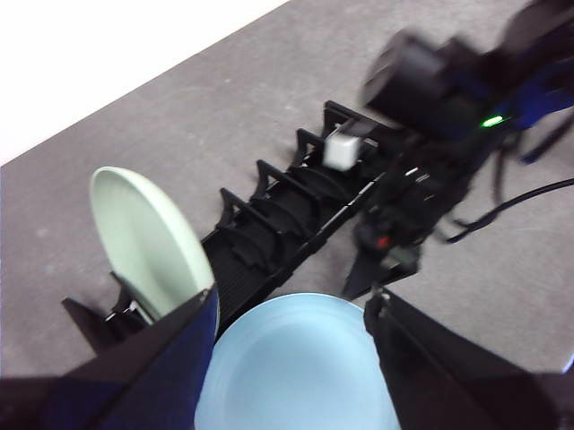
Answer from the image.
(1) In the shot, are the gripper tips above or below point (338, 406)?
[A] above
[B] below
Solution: A
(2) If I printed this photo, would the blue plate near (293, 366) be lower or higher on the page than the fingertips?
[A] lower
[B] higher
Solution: A
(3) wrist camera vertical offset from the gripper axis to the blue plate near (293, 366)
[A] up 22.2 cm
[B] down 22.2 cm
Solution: B
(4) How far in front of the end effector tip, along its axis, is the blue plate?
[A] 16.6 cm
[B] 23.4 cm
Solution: B
